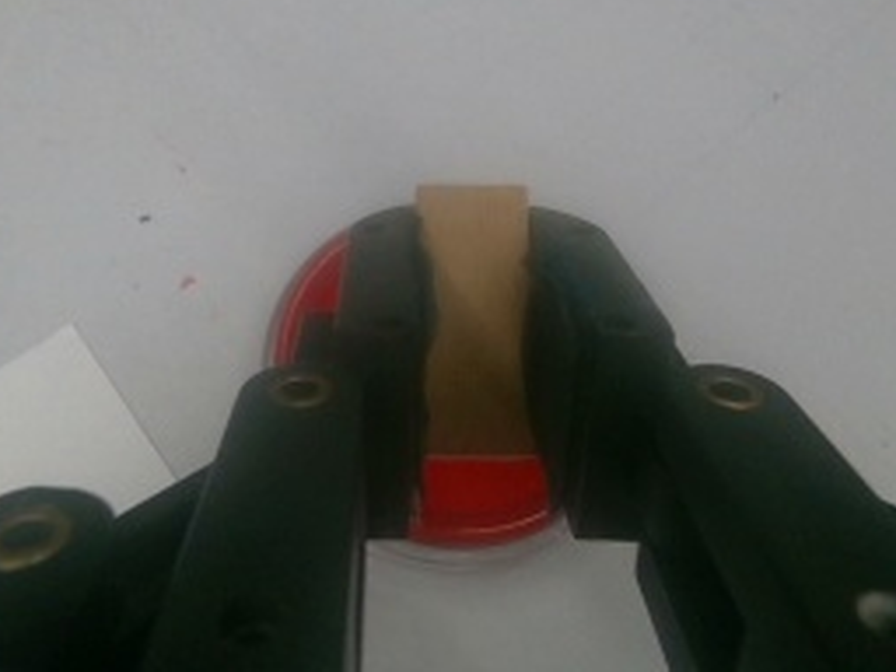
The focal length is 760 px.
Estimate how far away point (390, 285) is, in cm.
8.8
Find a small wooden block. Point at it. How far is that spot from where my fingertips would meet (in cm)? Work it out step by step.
Where the fingertips would meet: pixel (467, 310), depth ~ 11.2 cm
Small wooden block: pixel (474, 218), depth ~ 10.3 cm
Ahead = object depth - fingertip depth = 10.3 - 11.2 = -0.9 cm
Right of the fingertips ~ 0.0 cm
Down from the fingertips ~ -1.3 cm
Straight-line distance = sqrt(ahead**2 + right**2 + down**2) = sqrt((-0.9)**2 + 0.0**2 + (-1.3)**2) = 1.6 cm
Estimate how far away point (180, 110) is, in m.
0.208
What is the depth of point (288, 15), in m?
0.228
